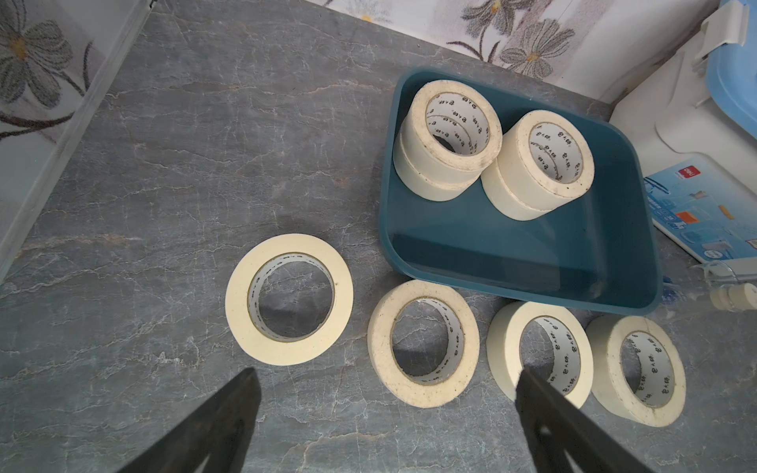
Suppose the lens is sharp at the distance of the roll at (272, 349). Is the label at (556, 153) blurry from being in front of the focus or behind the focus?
Behind the focus.

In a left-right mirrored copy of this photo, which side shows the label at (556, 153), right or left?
Left.

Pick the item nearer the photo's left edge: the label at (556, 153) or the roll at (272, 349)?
The roll.

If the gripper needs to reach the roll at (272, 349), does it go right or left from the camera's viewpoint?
Left.

